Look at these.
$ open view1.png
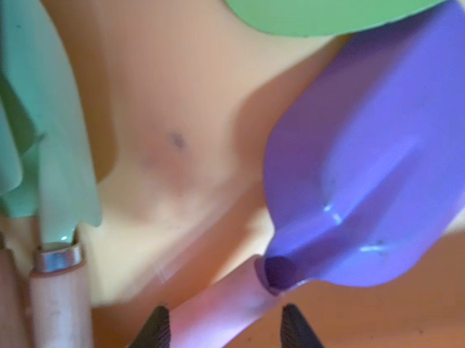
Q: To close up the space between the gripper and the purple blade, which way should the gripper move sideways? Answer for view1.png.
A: Right
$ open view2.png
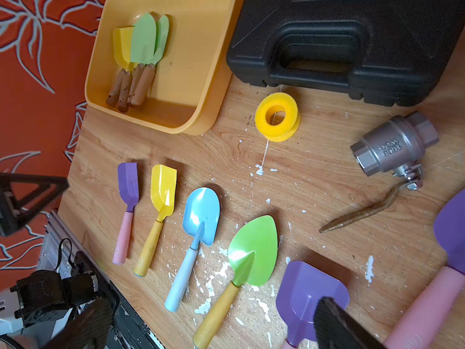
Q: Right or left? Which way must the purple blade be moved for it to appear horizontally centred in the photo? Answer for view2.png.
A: Right
